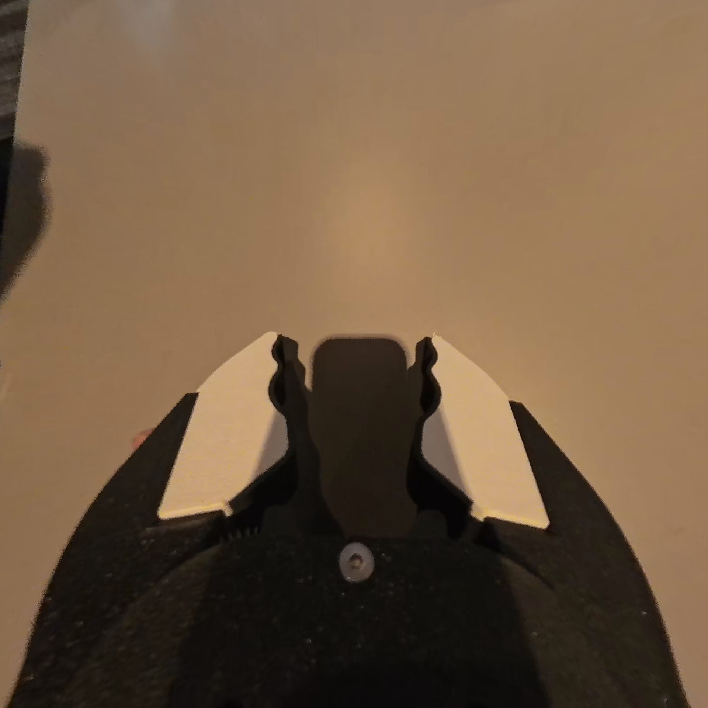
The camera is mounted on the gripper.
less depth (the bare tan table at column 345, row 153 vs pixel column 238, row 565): Pixel column 238, row 565.
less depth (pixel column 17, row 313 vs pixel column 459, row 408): Pixel column 459, row 408.
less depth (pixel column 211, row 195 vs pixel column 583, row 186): Pixel column 583, row 186.
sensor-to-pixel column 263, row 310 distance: 163 mm.
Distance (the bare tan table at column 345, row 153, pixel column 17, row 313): 224 mm.
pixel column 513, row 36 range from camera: 181 mm.
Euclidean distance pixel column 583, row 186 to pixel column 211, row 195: 210 mm.
